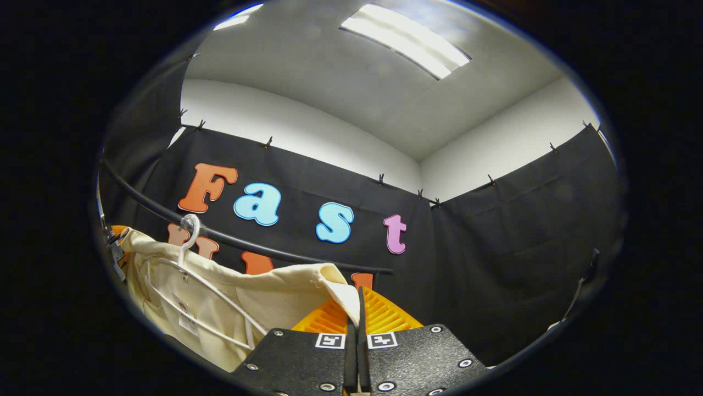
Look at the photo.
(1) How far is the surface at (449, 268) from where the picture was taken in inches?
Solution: 42.1
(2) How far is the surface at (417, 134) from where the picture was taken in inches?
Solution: 89.7
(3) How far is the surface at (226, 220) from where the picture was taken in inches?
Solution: 27.2
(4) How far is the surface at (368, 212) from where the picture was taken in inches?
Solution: 43.6
